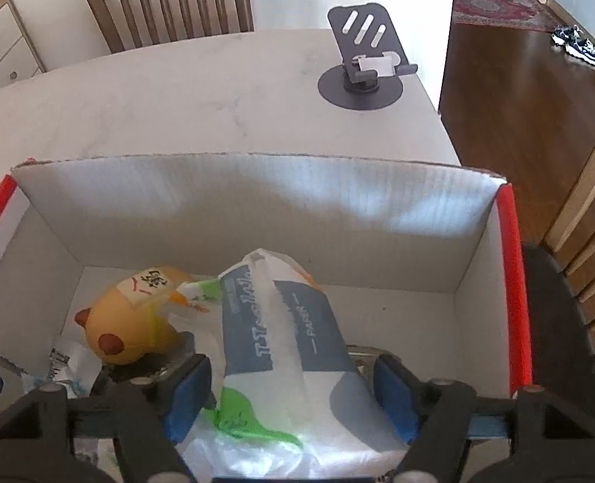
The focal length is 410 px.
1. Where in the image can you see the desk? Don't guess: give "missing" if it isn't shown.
(169, 107)
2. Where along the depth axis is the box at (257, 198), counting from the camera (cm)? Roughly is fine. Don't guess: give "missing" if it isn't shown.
21 cm
